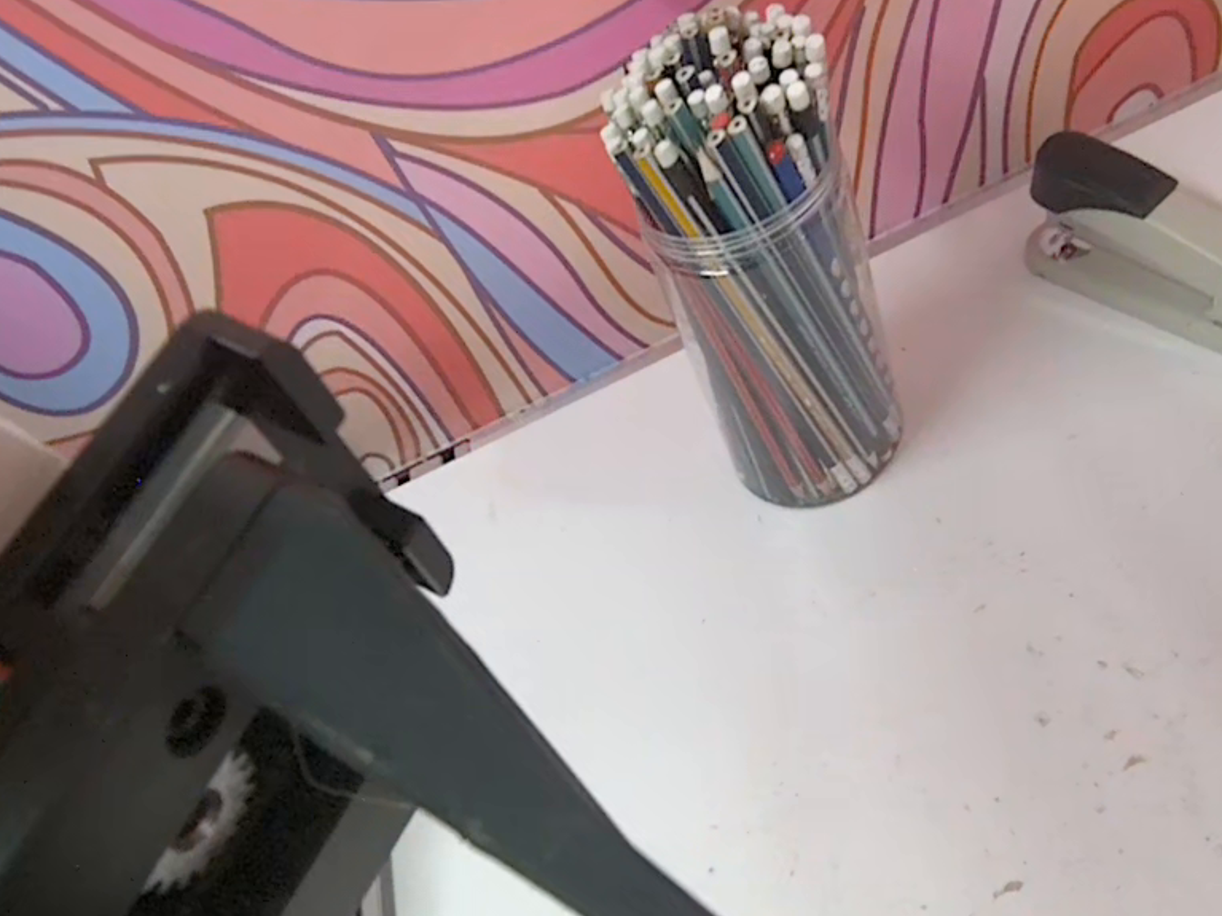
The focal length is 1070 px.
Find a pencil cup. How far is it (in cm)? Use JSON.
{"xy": [773, 297], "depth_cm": 41.9}
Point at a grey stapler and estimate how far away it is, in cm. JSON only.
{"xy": [1135, 236], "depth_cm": 47.9}
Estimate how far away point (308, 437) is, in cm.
14.1
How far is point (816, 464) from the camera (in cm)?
48.5
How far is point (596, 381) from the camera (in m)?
0.67
